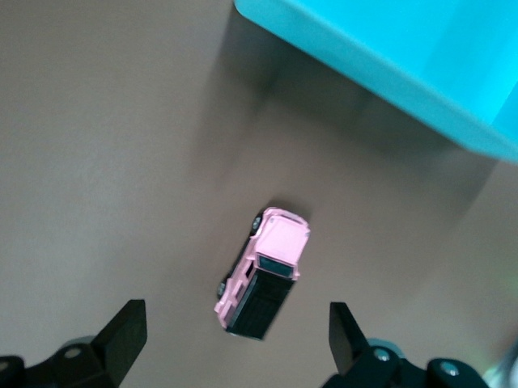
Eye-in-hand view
Does the turquoise bin @ (439, 58) lie more than 14 cm away from the gripper's fingertips in a direct line?
yes
In this image, would the turquoise bin @ (439, 58) be right or left of the pink jeep toy @ (252, 291)?
right
Which direction on screen, down or up, brings the turquoise bin @ (439, 58) to the pink jeep toy @ (252, 291)?
down
